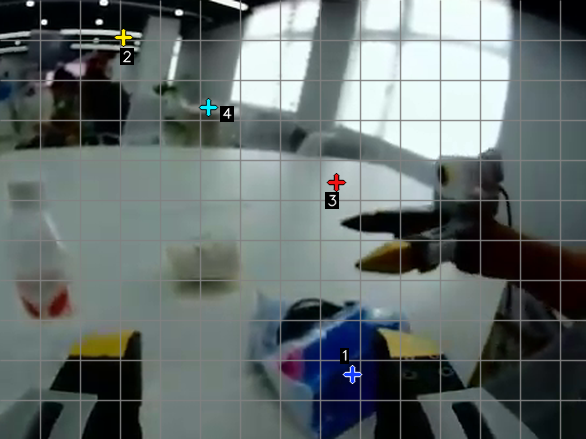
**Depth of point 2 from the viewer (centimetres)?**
Point 2 sits about 388 cm away.

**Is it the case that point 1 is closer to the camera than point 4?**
yes

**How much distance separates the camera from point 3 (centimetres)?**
It's roughly 110 cm from the lens.

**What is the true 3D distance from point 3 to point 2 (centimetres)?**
Estimated: 569 cm.

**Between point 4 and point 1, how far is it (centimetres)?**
Looks like 354 cm.

